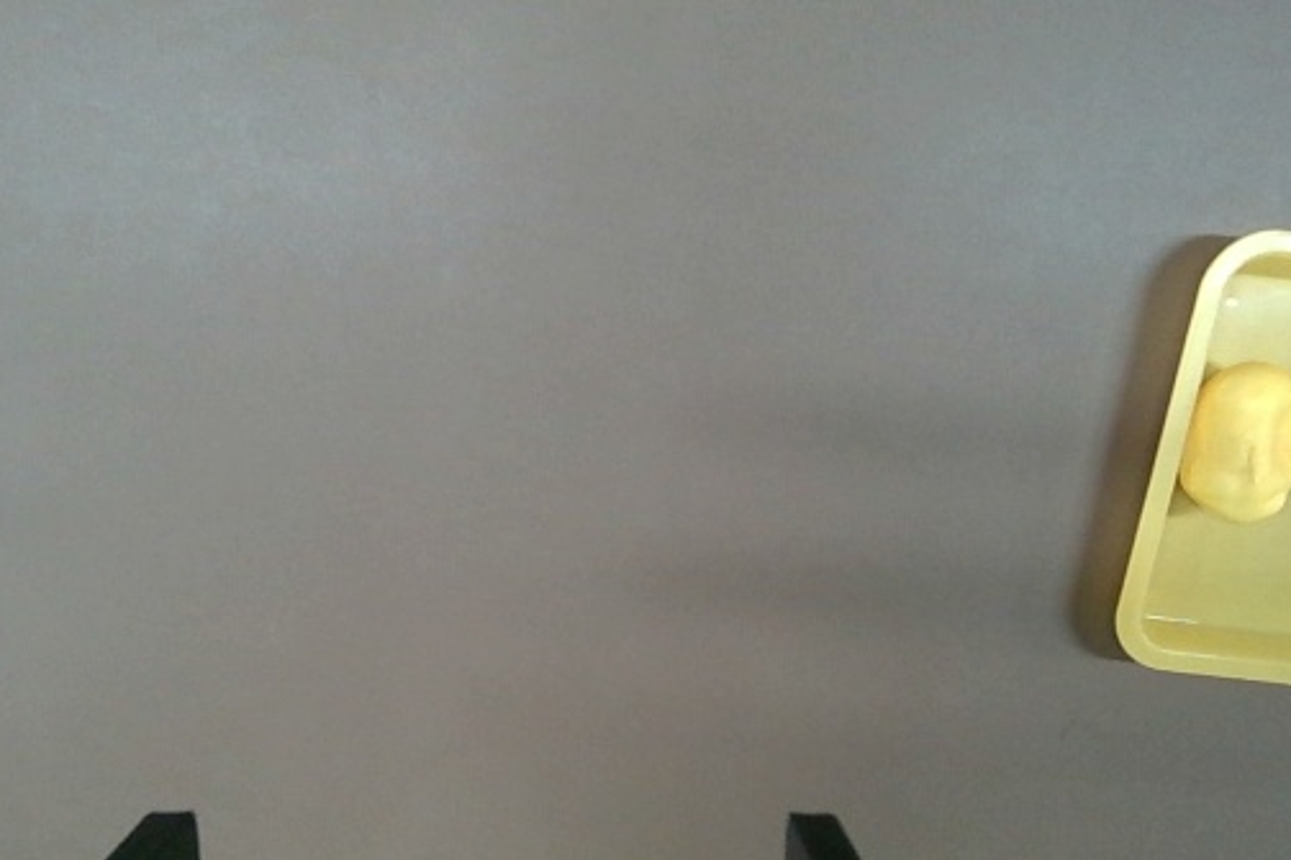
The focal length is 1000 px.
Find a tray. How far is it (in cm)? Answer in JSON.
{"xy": [1243, 625], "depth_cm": 62.1}
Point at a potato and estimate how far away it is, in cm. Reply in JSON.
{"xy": [1248, 437], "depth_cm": 55.3}
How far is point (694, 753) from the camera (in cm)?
64.9
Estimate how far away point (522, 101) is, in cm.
56.5
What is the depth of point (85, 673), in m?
0.66
